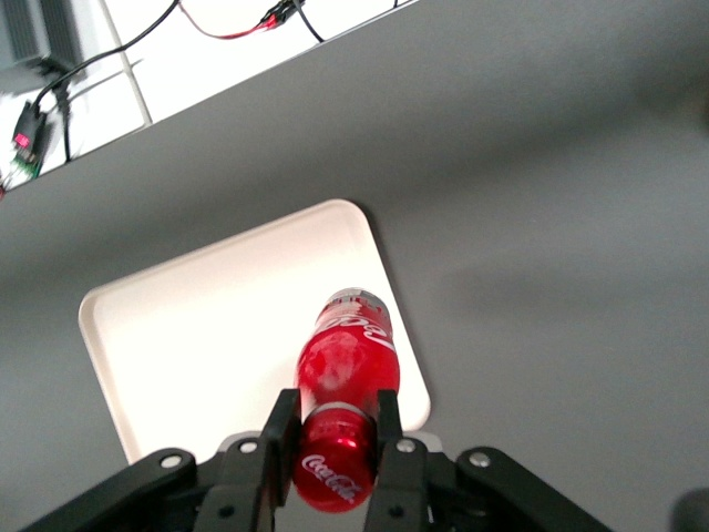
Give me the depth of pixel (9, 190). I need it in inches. The camera is 20.5 inches from pixel (9, 190).
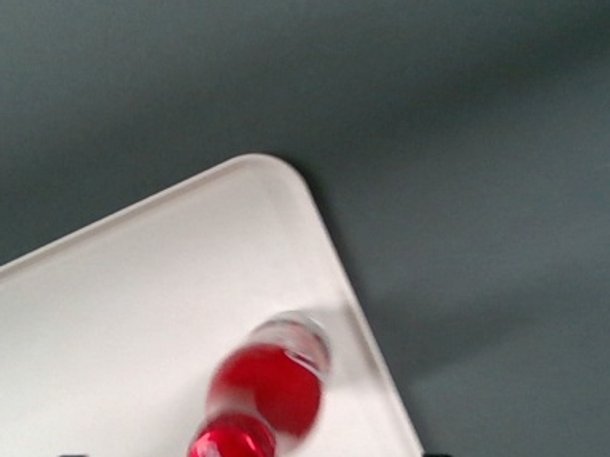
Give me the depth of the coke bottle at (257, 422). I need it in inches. The camera is 8.8 inches from the coke bottle at (257, 422).
